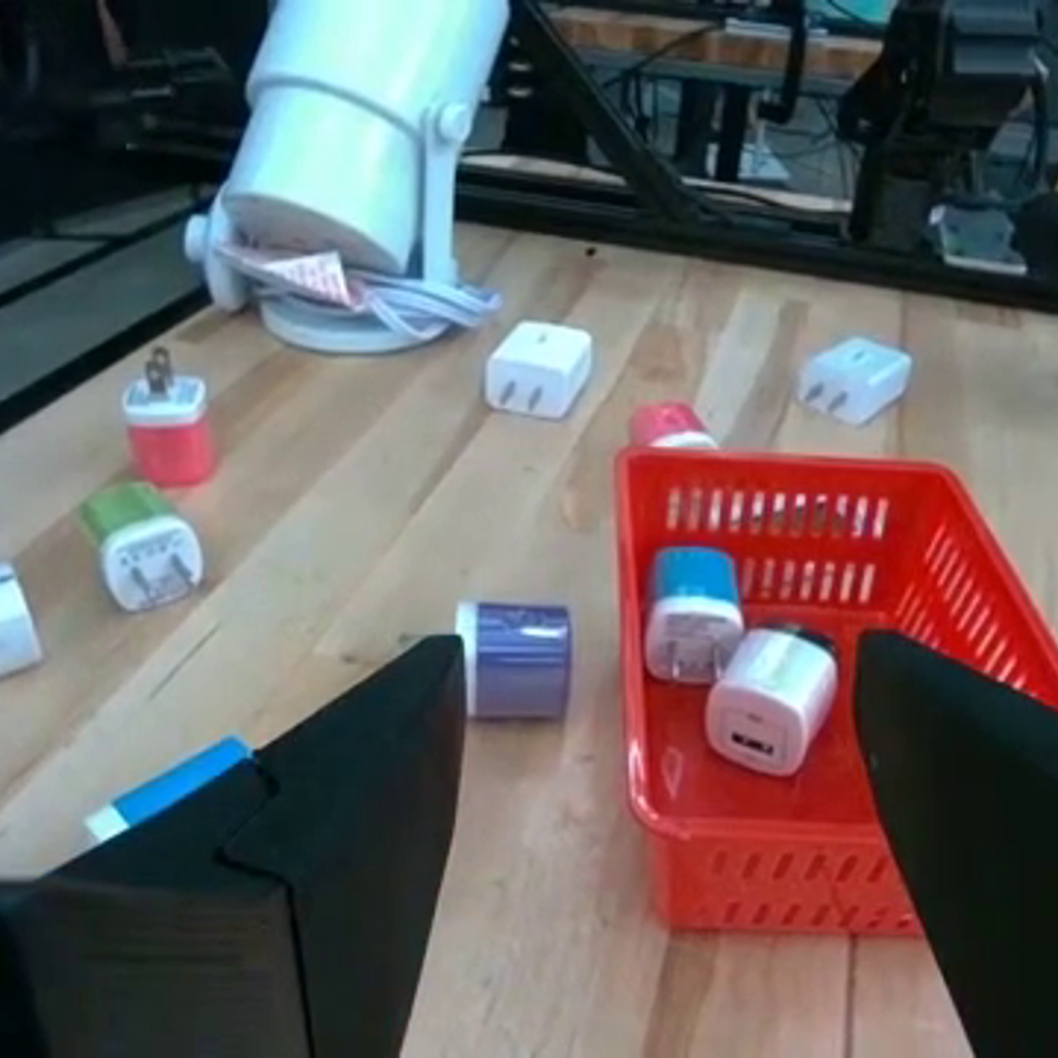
- If arms enter from the left and right edges of the photo and the nearer arm always does the grasp, should the left arm take the red basket at column 853, row 539?
= no
- Suppose a robot must pull the red basket at column 853, row 539, not push it, so it ends up further off-centre in the image. Which side of the red basket at column 853, row 539 should the gripper hold, right or left?
= right
